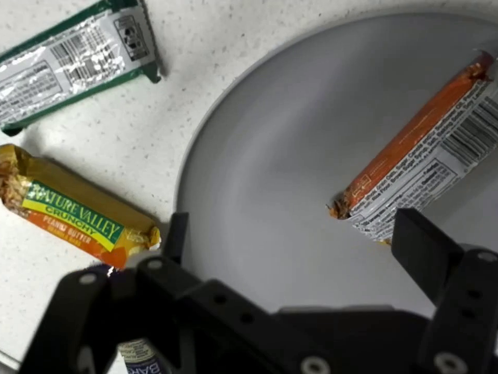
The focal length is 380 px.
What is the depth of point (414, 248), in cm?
14.1
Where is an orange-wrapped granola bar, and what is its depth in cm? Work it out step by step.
Position in the image: (435, 150)
Edge pixels: (412, 118), (465, 175)
Size in pixels = √((465 - 412)² + (175 - 118)²) = 78 px
Physical size ≈ 4.1 cm
Depth = focal length × physical size / size in pixels = 380 × 4.1 / 78 = 20.0 cm
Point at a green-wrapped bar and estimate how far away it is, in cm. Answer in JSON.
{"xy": [61, 67], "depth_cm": 21.3}
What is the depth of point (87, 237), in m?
0.259
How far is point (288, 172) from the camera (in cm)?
24.5
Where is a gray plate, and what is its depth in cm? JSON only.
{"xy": [279, 156], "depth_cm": 24.1}
